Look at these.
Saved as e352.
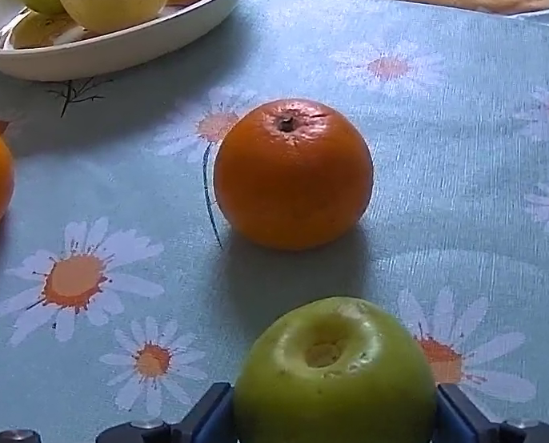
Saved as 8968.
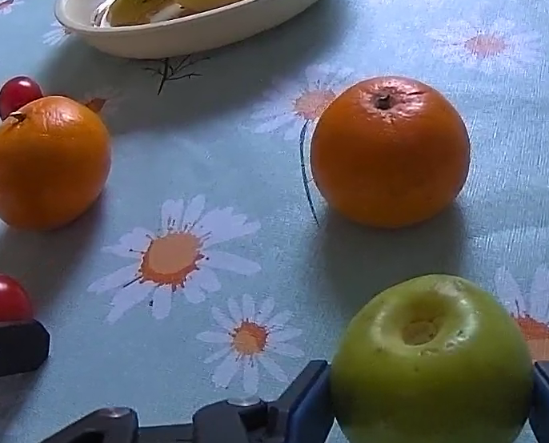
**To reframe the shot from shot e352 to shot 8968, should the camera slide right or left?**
left

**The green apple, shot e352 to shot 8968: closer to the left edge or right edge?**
right edge

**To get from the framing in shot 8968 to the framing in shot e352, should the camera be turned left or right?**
right

